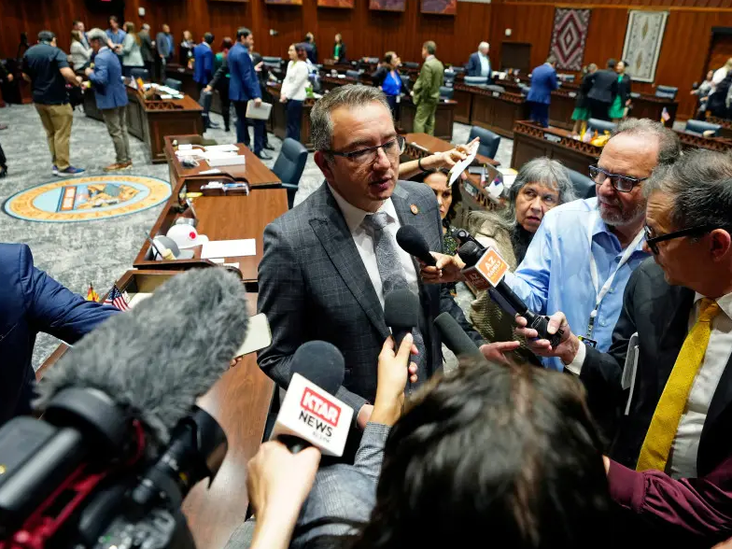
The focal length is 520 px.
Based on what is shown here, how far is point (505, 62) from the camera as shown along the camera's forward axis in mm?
16506

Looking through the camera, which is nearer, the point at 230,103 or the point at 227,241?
the point at 227,241

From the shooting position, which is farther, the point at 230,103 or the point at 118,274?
the point at 230,103

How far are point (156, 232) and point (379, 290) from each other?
8.10 ft

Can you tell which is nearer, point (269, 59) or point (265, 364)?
point (265, 364)

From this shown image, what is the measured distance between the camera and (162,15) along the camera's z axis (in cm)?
1429

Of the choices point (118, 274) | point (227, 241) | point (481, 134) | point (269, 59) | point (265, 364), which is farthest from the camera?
point (269, 59)

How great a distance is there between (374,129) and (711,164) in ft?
3.05

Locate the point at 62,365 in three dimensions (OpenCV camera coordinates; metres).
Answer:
(-0.36, 0.11, 0.65)

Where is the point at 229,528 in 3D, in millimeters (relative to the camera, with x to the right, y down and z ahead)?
(-403, 762, 1629)

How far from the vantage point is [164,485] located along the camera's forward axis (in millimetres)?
652

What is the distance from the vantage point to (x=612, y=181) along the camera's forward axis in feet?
6.24

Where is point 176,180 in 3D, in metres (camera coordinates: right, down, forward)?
(-1.76, -0.89, 5.04)

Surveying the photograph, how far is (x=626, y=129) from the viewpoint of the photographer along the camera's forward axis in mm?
2005

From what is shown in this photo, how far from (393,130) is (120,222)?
5.02 metres

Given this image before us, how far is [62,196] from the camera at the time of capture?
6599mm

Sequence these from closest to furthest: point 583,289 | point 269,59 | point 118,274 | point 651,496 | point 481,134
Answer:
point 651,496 < point 583,289 < point 118,274 < point 481,134 < point 269,59

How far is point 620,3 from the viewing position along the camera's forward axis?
42.4 feet

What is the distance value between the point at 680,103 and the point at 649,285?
1344 cm

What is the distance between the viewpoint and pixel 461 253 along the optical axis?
143cm

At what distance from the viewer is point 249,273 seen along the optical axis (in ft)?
9.51

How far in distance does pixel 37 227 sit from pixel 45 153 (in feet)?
11.4

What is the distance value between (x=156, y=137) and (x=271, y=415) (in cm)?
690
